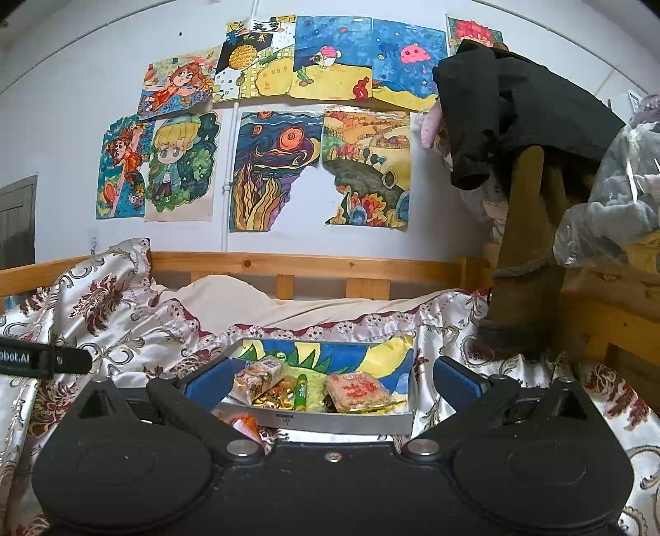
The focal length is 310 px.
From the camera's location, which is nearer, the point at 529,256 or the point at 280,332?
the point at 529,256

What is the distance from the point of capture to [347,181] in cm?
84.9

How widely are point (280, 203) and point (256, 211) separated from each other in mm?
75

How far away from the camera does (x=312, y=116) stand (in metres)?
0.818

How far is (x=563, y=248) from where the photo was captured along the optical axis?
0.308m

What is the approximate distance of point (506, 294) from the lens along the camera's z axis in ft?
1.430

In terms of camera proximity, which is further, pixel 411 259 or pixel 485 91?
pixel 411 259

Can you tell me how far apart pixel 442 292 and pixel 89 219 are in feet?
3.975

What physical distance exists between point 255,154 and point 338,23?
0.555 m

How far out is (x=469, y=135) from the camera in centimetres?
46.1

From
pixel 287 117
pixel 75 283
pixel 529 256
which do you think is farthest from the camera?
pixel 287 117

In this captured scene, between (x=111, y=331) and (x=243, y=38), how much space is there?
97.2 cm

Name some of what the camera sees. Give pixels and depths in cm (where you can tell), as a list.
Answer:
- cracker pack (357, 391): 40.9 cm
- tray (330, 420): 36.5 cm
- orange packet (243, 424)

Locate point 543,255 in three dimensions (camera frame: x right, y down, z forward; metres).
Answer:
(0.319, -0.045, 0.390)

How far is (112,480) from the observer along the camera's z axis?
0.118ft

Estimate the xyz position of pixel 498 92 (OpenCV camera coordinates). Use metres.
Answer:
(0.315, -0.367, 0.443)

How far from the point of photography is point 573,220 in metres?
0.288

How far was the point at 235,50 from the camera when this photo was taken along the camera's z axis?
2.498ft
